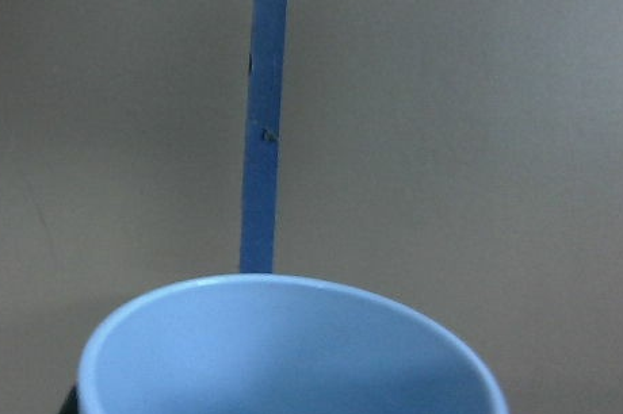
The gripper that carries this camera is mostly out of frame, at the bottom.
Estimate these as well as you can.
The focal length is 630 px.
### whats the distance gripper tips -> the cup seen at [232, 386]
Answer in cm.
1.7 centimeters.

